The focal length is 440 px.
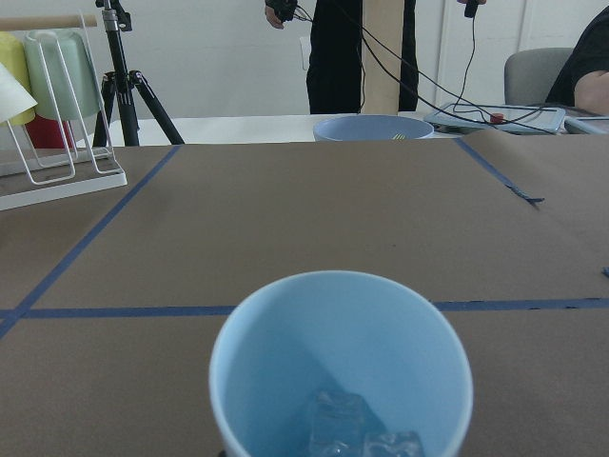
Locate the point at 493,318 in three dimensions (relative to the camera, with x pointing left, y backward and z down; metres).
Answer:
(-0.115, -0.270, 0.053)

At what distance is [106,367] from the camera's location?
9.53 inches

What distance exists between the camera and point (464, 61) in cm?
234.8

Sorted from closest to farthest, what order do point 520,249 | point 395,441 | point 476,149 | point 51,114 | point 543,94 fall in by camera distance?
point 395,441 < point 520,249 < point 51,114 < point 476,149 < point 543,94

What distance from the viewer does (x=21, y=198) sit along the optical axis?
448mm

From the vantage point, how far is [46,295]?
30.5cm

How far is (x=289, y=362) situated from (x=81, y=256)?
0.834 ft

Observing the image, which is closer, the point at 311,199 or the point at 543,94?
the point at 311,199

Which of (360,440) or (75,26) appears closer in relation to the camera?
(360,440)

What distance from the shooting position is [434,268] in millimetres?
324

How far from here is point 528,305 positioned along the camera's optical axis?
11.13 inches

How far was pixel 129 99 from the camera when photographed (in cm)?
75.2

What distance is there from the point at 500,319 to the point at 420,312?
144mm

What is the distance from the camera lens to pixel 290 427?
174 millimetres

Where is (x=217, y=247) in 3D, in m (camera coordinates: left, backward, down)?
(0.072, -0.362, 0.013)

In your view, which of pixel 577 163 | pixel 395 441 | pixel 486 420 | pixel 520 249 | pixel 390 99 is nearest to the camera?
pixel 395 441

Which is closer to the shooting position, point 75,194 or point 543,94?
point 75,194

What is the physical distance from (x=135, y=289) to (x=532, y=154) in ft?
1.62

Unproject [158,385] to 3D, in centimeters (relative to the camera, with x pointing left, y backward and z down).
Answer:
(7.6, -23.0, 8.0)

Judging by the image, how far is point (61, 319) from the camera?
11.06 inches

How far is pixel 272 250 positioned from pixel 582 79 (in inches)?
46.62

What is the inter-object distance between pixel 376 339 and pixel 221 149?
50.2cm

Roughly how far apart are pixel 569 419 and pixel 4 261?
1.297ft
